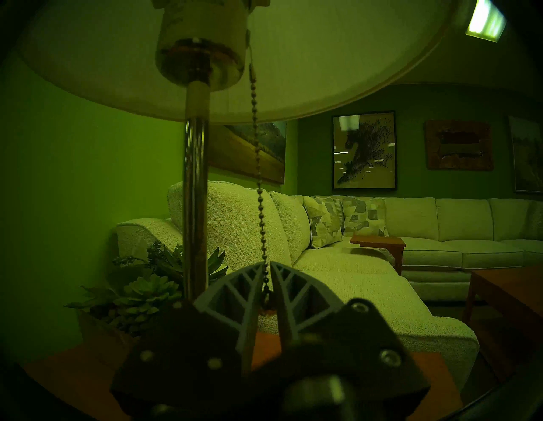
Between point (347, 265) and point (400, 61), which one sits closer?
point (400, 61)

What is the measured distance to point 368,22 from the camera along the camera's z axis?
97 mm

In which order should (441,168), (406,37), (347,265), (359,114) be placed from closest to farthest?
(406,37)
(347,265)
(441,168)
(359,114)

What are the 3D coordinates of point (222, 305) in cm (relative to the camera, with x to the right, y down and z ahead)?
(-2.0, 4.3, 8.9)

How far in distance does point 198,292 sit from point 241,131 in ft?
4.32

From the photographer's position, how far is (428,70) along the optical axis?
193.4 cm

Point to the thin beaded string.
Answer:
[258,182]

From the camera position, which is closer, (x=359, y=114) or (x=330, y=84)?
(x=330, y=84)

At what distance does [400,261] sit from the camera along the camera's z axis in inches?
49.93

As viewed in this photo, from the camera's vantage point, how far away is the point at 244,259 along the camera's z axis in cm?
67.6

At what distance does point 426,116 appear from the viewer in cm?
219.1

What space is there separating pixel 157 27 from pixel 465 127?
3.20 m

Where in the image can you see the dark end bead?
(266, 307)

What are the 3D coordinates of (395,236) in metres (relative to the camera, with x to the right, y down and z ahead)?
(1.320, 0.281, 2.031)

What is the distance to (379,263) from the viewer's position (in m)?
1.20

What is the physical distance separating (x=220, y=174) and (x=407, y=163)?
7.469 feet

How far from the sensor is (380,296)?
714 mm

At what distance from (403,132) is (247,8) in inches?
113.32

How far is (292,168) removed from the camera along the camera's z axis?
8.469 ft
